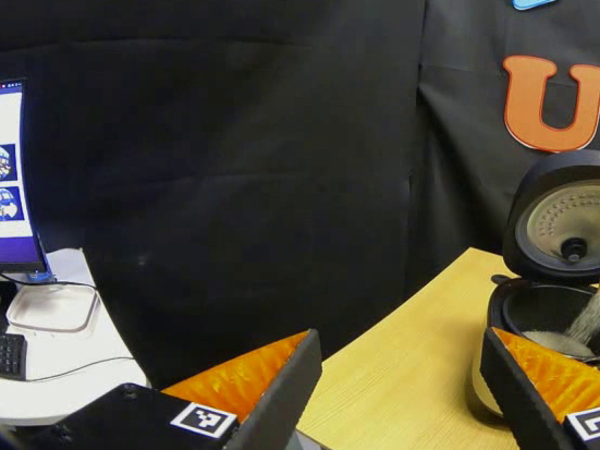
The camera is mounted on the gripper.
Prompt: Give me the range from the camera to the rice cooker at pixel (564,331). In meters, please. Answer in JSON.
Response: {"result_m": 0.418}

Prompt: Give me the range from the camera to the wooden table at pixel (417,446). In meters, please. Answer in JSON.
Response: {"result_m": 0.343}

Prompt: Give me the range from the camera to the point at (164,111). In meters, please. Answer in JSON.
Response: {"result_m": 0.642}

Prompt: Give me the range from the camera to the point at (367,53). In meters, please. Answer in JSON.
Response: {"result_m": 0.798}

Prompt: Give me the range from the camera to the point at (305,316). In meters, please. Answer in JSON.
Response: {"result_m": 1.028}

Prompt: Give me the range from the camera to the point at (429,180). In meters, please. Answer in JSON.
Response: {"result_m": 1.010}

